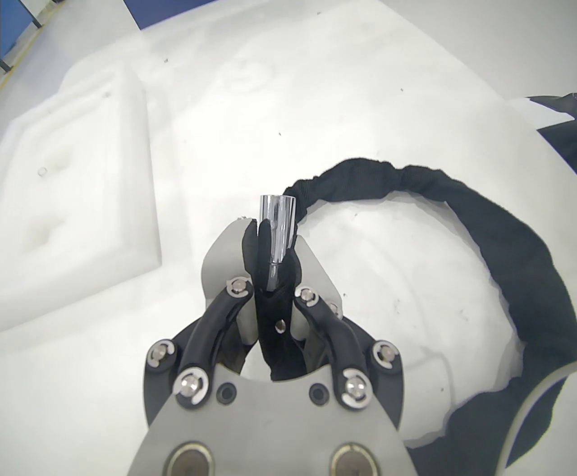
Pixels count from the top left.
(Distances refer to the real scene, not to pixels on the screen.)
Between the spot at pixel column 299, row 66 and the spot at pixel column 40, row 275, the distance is 13.8 inches.
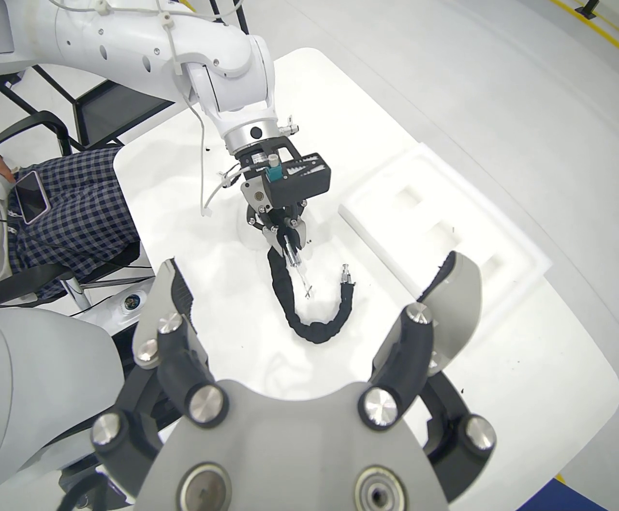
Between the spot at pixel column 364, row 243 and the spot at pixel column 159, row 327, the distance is 15.4 inches.
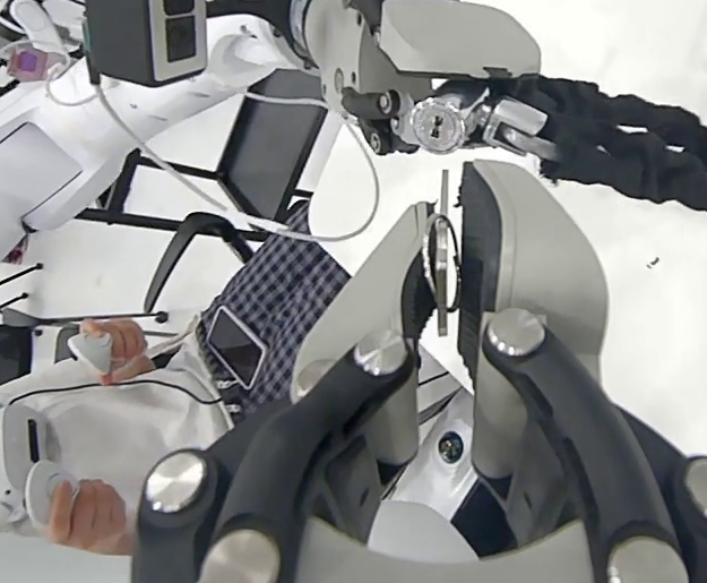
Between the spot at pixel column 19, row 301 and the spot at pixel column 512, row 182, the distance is 195.2 inches.
